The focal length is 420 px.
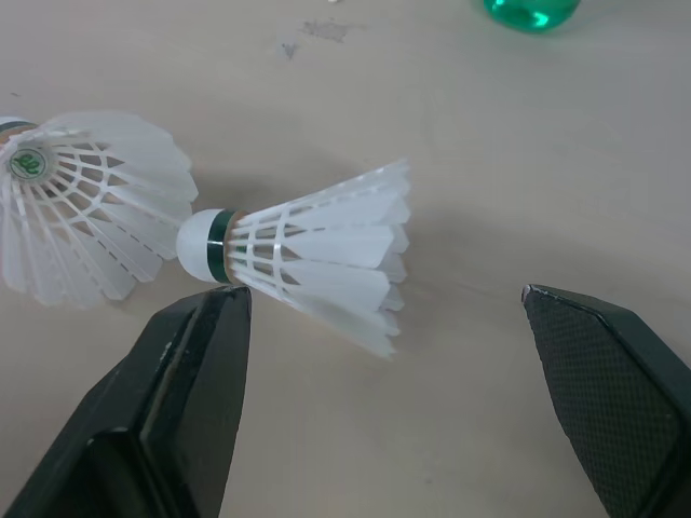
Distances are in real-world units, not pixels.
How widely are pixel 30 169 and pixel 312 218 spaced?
9.2cm

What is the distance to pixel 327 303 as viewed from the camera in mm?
121

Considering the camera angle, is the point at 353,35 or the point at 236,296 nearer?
the point at 236,296

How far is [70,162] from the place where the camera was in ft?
0.454

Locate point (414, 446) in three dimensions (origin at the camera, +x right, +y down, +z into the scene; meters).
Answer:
(0.019, 0.050, 0.114)

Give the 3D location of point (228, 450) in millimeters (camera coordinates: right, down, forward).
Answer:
(-21, 34, 75)

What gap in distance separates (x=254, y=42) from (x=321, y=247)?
15.0 cm

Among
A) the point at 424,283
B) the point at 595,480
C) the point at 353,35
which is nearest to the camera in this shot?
the point at 595,480

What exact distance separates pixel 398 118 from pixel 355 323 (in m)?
0.117

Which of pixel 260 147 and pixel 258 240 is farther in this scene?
pixel 260 147

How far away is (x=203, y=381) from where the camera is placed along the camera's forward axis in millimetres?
65

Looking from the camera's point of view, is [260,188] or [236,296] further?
[260,188]

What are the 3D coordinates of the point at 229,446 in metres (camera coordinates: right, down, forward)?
(-0.021, 0.033, 0.075)

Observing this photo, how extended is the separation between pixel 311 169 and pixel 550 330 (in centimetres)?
11.4

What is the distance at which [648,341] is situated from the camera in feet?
0.222

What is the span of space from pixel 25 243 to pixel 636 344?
16.4 cm

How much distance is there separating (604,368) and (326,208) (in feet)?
0.275

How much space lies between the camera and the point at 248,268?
12.9cm

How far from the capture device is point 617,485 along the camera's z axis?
67mm

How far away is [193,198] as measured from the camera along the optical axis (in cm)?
15.5

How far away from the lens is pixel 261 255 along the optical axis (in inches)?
5.13

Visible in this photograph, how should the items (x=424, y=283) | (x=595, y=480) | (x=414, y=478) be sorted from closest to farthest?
1. (x=595, y=480)
2. (x=414, y=478)
3. (x=424, y=283)

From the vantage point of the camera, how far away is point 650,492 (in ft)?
0.197
